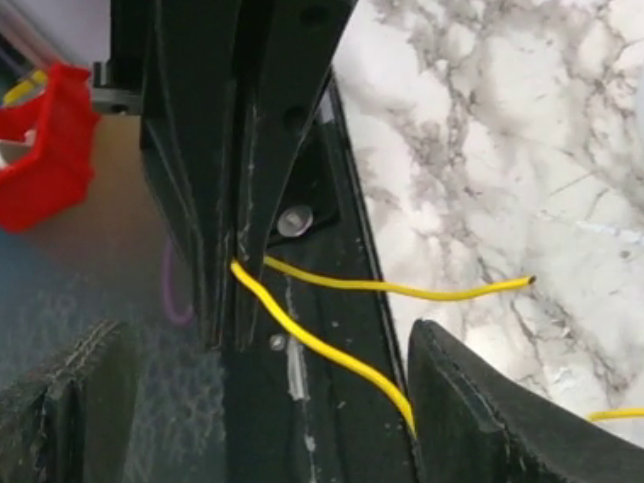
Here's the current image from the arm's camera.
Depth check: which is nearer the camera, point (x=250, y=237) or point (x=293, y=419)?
Point (x=250, y=237).

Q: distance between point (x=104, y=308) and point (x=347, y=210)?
23.5 centimetres.

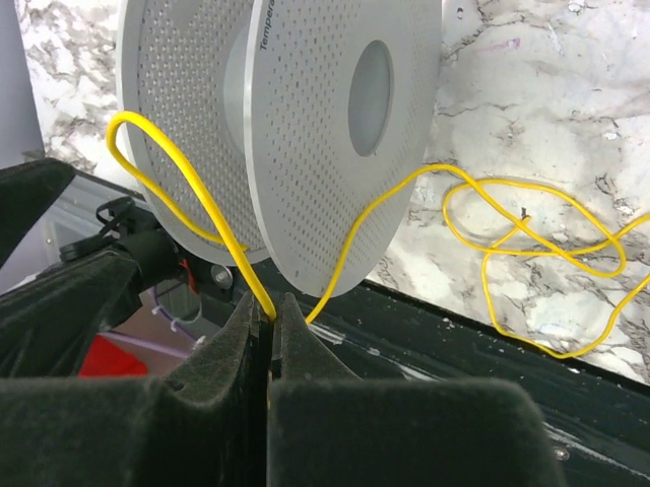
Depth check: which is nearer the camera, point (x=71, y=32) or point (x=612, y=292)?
Point (x=612, y=292).

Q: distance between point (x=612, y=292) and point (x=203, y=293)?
38.8 centimetres.

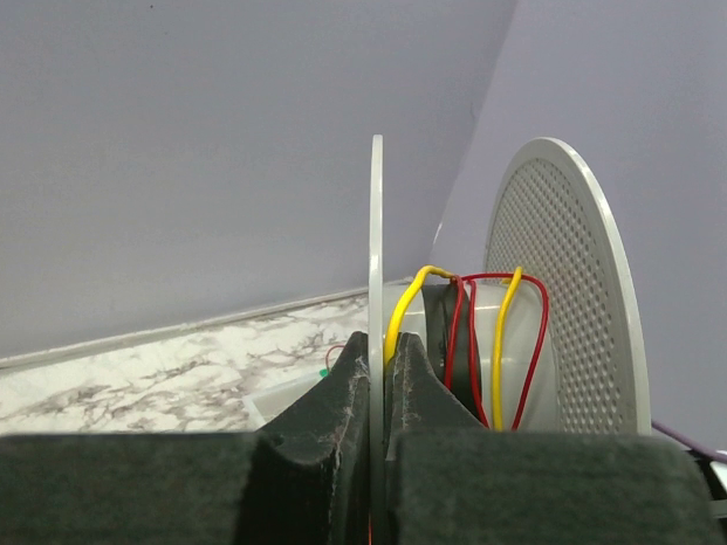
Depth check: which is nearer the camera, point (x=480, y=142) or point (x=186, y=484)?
Point (x=186, y=484).

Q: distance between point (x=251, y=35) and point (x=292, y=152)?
19.0 centimetres.

